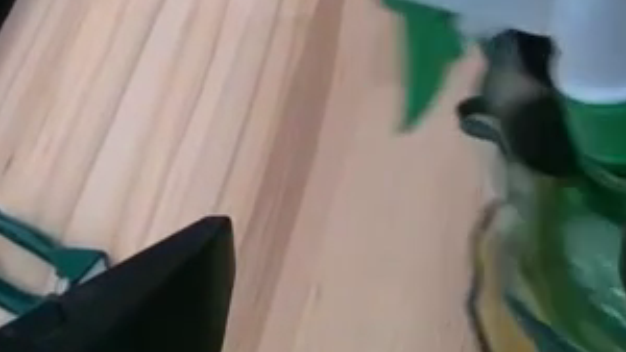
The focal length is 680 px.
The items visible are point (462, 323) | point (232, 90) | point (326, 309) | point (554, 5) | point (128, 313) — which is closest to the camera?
point (128, 313)

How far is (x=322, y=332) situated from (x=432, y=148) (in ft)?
0.370

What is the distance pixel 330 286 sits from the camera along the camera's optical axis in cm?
35.5

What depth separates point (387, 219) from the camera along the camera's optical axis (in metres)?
0.359

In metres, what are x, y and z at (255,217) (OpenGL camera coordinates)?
(-0.031, -0.023, -0.385)

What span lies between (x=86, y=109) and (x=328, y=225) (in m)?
0.193

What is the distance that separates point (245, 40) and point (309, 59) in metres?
0.049

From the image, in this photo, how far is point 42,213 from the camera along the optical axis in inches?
17.09

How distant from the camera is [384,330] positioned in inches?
13.29

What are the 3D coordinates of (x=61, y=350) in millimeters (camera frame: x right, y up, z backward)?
(-24, -17, -68)

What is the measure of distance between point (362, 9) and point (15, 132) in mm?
246

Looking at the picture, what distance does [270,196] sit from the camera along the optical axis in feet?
1.269

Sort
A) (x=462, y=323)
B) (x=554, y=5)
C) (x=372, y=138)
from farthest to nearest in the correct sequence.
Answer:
(x=372, y=138), (x=462, y=323), (x=554, y=5)

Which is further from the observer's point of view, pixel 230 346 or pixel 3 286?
pixel 3 286

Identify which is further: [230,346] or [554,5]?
[230,346]

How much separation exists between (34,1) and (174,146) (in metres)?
0.192

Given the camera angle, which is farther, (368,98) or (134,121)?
(134,121)

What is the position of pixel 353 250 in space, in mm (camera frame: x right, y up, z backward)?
(22, -39, -358)

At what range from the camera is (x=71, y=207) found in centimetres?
42.9

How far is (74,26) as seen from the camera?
1.613 feet

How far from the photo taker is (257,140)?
1.325ft

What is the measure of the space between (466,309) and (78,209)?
243 mm

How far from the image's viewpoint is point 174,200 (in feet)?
1.332
